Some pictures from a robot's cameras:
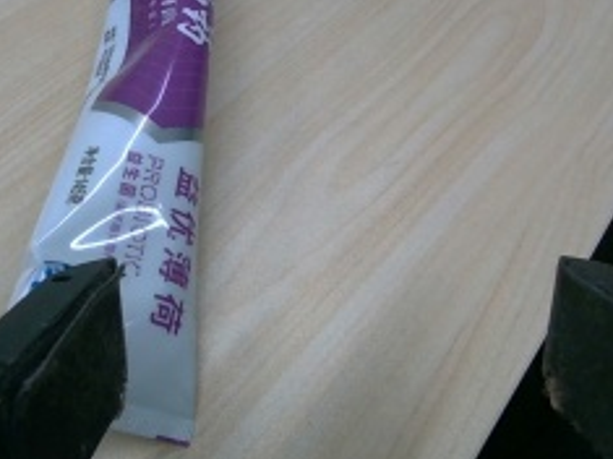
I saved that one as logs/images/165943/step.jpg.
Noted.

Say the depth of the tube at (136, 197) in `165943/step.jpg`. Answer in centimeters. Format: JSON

{"estimate_cm": 12.3}

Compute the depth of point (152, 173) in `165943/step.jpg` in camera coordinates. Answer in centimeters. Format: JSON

{"estimate_cm": 12.6}

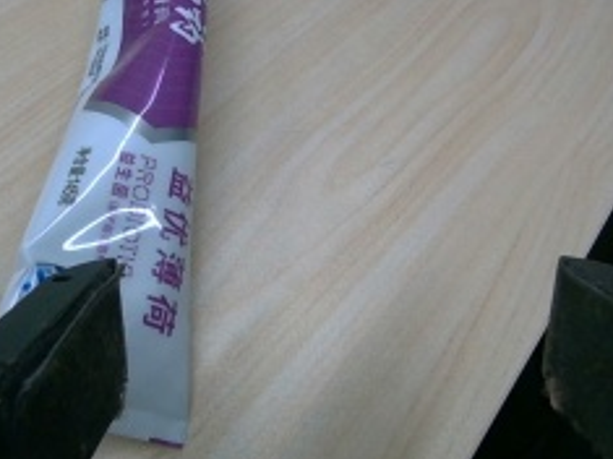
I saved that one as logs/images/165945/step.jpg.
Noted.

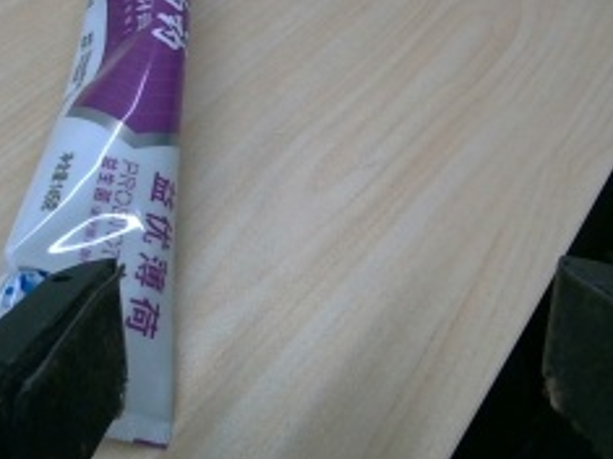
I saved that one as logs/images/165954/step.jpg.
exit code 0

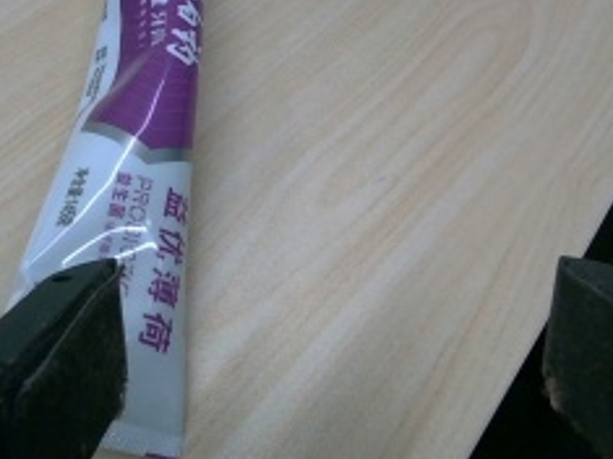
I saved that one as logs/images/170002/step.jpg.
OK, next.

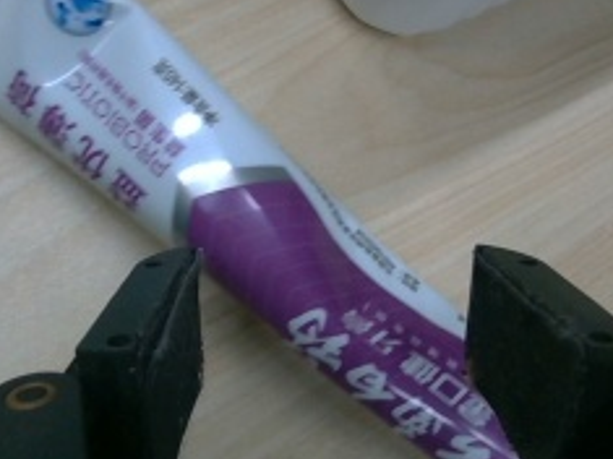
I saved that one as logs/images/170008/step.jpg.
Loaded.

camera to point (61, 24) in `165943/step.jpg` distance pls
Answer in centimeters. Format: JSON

{"estimate_cm": 18.6}

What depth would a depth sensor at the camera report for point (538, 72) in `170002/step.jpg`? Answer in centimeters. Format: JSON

{"estimate_cm": 20.1}

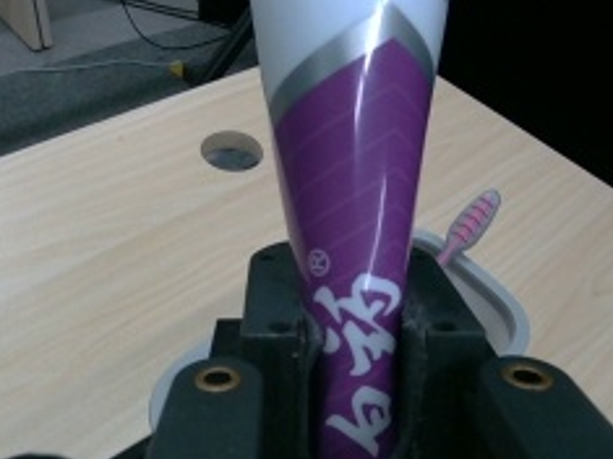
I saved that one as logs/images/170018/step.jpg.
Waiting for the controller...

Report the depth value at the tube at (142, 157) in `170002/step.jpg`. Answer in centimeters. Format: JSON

{"estimate_cm": 13.2}

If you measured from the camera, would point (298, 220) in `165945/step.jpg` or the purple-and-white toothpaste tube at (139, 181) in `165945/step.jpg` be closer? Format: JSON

{"estimate": "purple-and-white toothpaste tube at (139, 181) in `165945/step.jpg`"}

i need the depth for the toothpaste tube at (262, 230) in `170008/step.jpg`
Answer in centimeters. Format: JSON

{"estimate_cm": 11.5}

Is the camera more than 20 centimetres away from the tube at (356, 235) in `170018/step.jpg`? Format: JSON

{"estimate": false}

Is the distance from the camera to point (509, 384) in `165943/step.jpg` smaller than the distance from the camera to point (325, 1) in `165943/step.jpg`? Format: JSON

{"estimate": true}

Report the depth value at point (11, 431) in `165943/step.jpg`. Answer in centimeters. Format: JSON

{"estimate_cm": 5.9}

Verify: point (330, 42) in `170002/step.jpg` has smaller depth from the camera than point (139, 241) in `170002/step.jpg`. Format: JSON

{"estimate": false}

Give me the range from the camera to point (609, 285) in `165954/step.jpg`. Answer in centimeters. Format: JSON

{"estimate_cm": 8.2}

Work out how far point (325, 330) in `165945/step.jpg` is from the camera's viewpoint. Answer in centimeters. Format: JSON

{"estimate_cm": 13.5}

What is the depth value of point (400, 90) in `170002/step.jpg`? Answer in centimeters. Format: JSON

{"estimate_cm": 18.9}

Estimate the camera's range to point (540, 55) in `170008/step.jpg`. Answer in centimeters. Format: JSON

{"estimate_cm": 17.2}

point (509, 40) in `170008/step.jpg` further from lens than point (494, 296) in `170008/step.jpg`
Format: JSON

{"estimate": true}

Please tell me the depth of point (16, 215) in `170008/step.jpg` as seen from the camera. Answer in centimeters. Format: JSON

{"estimate_cm": 12.6}

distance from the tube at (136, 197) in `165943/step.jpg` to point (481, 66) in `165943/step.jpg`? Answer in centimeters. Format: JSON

{"estimate_cm": 12.6}

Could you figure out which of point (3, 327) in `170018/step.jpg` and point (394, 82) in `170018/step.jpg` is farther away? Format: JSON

{"estimate": "point (3, 327) in `170018/step.jpg`"}

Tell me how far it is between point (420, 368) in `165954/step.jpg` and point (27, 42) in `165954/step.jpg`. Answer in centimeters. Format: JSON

{"estimate_cm": 15.8}

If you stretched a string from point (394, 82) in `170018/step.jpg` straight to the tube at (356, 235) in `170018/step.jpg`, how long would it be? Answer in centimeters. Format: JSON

{"estimate_cm": 2.3}

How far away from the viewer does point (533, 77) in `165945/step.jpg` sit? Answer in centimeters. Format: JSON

{"estimate_cm": 19.0}

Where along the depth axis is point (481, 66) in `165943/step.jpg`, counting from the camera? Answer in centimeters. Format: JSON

{"estimate_cm": 19.1}

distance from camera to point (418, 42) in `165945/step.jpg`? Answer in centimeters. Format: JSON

{"estimate_cm": 19.4}

